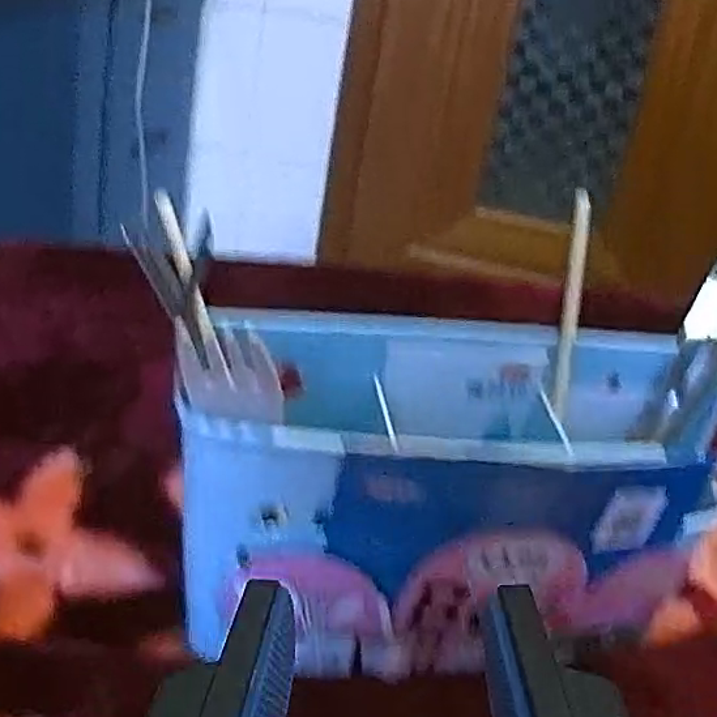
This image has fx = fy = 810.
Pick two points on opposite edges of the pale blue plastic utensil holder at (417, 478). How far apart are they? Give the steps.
Actual size ~ 12.2 cm
Opposite edges: (438, 667), (455, 322)
Size in pixels = sqrt((455 - 438)**2 + (667 - 322)**2) = 345 px
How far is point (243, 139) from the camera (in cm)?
154.4
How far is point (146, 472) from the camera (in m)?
0.344
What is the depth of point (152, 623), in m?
0.290
